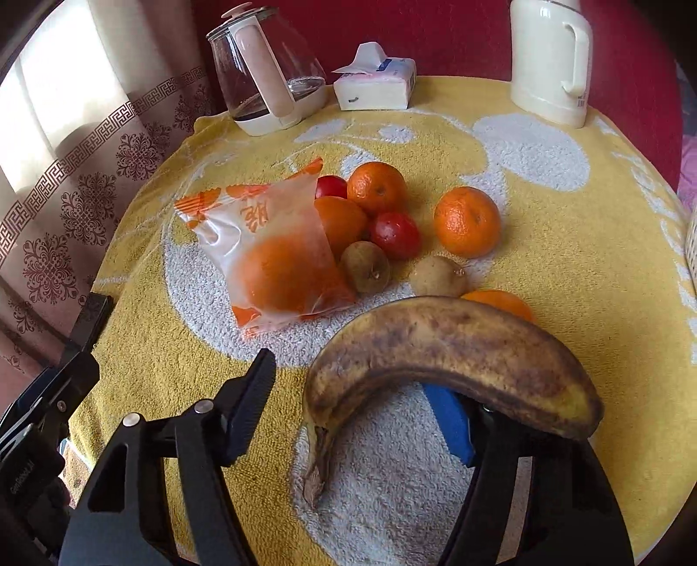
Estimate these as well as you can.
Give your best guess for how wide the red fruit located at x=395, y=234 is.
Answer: Roughly 1.1 in.
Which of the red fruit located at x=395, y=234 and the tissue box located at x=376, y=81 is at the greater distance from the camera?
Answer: The tissue box.
